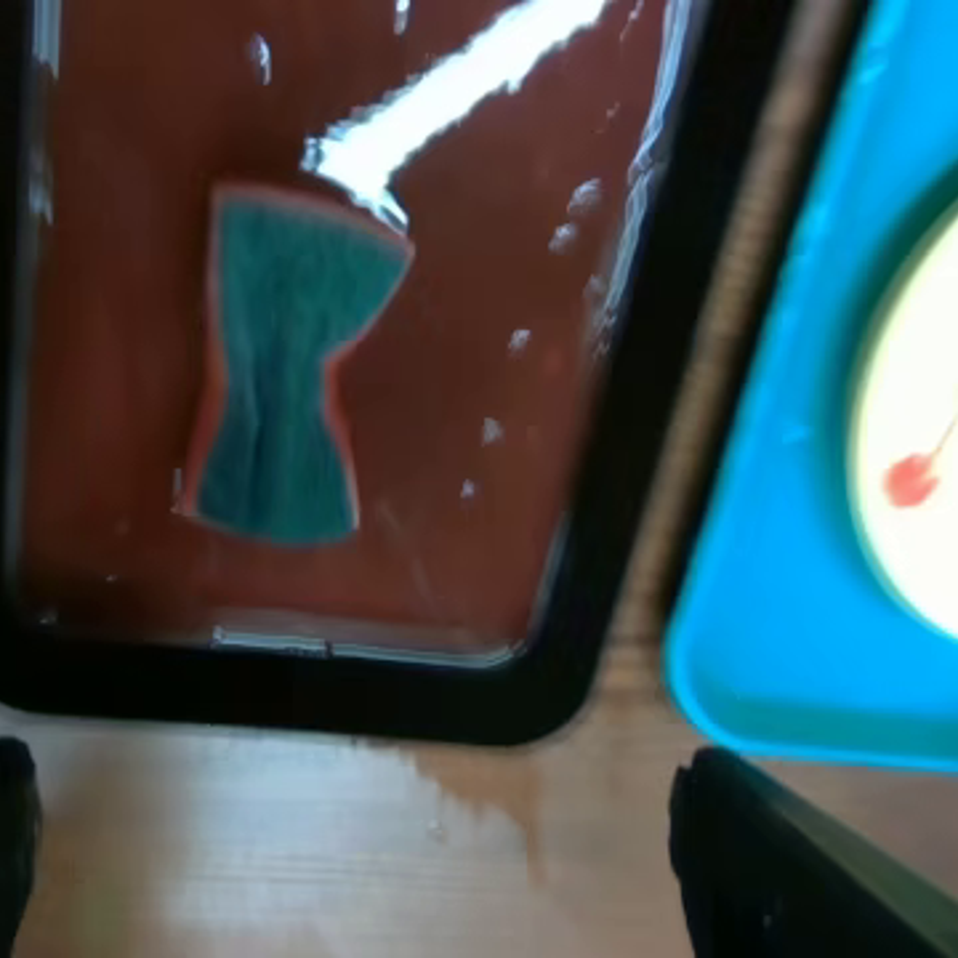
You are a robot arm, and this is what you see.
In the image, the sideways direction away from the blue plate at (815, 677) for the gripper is left.
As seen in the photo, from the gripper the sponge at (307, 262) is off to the left.
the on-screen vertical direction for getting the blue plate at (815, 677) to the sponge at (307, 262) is up
